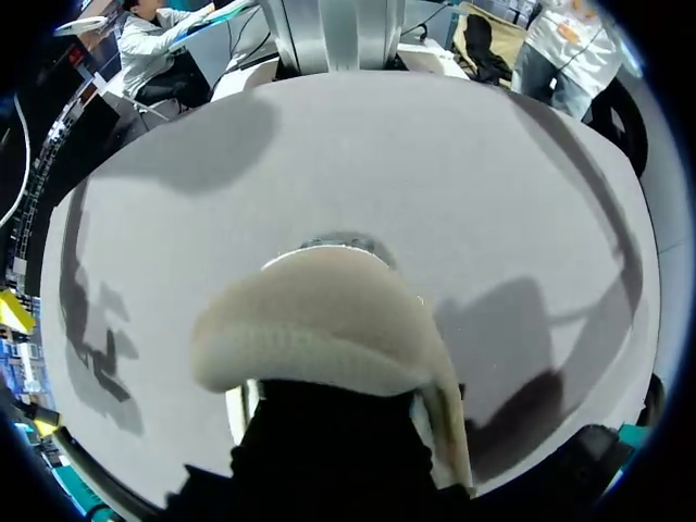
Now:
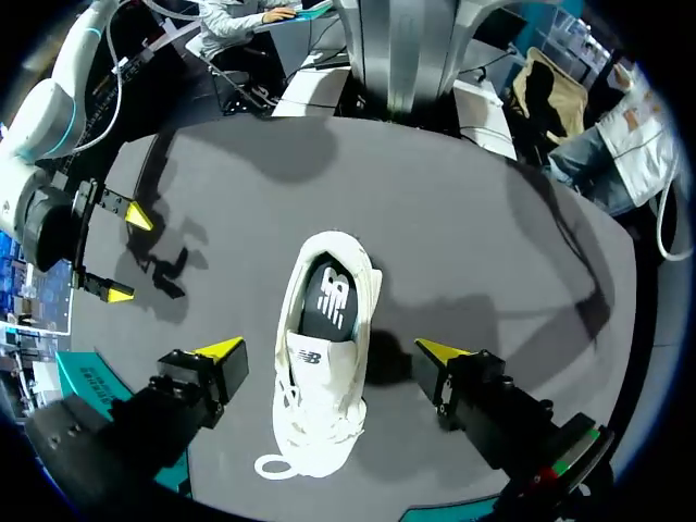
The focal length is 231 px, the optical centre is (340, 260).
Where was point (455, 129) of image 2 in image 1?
hidden
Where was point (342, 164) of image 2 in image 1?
[291, 134]
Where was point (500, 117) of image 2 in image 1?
[455, 68]
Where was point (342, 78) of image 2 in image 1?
[271, 69]
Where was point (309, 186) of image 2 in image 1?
[245, 182]
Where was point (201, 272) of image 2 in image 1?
[133, 362]
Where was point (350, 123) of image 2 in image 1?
[287, 83]
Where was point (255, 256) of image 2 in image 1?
[188, 327]
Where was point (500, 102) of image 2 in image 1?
[450, 55]
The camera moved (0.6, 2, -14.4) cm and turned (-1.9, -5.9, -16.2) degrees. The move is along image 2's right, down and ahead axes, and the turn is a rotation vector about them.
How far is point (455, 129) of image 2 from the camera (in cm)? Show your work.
Match in image 1: hidden, so can't triangulate
Depth by eye: about 58.5 cm
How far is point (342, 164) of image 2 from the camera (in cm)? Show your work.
Match in image 1: (291, 134)
Lens distortion: too large to triangulate
Depth by eye: about 31.9 cm
